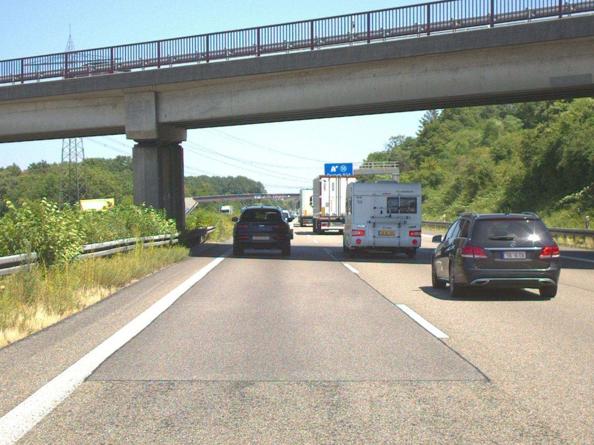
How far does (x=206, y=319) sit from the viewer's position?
19083 millimetres

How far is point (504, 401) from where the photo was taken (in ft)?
36.3

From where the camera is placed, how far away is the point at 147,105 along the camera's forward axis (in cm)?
4939

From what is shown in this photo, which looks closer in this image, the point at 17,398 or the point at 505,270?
the point at 17,398

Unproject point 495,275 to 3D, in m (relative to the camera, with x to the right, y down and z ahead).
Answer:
(3.16, 0.84, 21.81)

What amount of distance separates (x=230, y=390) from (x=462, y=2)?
97.6ft

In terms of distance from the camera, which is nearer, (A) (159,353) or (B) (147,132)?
(A) (159,353)

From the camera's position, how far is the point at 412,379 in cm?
1243

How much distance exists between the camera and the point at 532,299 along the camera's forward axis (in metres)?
23.5

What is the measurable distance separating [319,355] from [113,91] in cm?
3656

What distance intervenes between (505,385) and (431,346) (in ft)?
10.8

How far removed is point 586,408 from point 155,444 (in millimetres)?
3574

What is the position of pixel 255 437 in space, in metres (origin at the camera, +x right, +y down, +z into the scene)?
(-0.29, 1.45, 9.30)

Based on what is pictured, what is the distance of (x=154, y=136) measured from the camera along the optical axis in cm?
4965

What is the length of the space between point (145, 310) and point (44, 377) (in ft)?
28.4

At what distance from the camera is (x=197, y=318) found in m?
19.3

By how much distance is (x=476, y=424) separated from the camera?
9890 millimetres

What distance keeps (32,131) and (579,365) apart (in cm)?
4154

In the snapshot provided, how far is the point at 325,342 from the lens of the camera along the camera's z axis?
52.0ft

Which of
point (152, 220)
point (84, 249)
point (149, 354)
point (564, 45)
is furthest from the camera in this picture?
point (152, 220)

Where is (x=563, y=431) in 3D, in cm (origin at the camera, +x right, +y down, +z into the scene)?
(186, 145, 954)

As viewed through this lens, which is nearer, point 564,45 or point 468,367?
point 468,367

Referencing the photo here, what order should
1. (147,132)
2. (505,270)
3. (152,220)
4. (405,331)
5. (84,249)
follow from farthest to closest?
1. (147,132)
2. (152,220)
3. (84,249)
4. (505,270)
5. (405,331)
